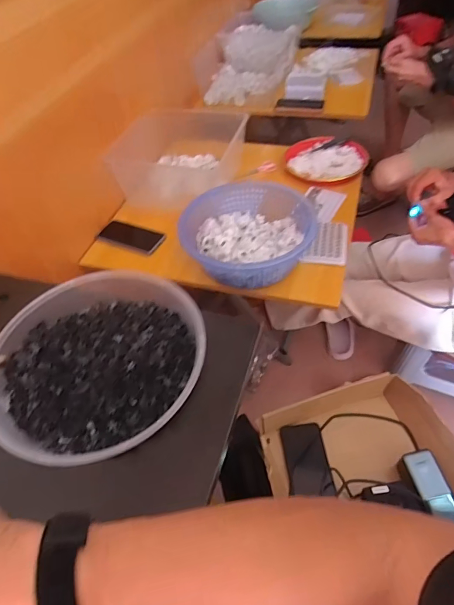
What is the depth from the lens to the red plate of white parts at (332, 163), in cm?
114.6
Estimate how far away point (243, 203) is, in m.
0.830
